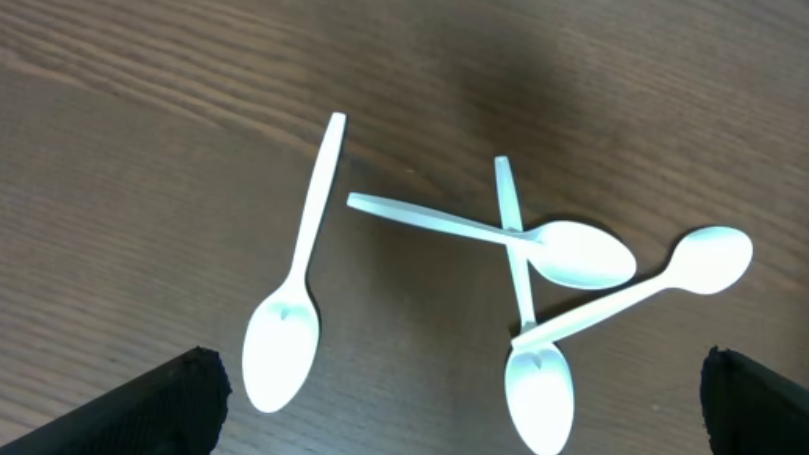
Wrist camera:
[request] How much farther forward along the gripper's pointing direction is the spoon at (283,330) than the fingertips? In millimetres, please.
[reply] 136 mm
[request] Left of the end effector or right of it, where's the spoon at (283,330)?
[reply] Left
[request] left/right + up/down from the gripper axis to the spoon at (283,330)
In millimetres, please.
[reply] Left: 91 mm and down: 107 mm
